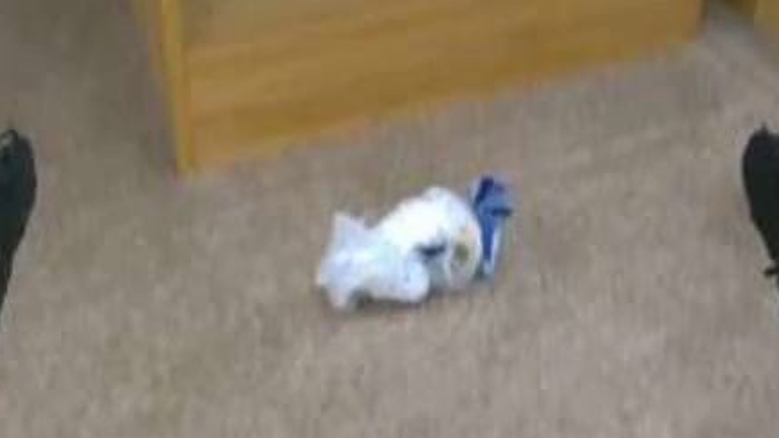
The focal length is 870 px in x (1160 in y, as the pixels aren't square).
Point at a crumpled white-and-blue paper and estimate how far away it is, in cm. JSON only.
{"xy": [412, 242], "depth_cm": 66.9}
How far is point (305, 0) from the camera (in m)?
0.839
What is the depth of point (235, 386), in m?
0.637
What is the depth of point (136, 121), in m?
0.880
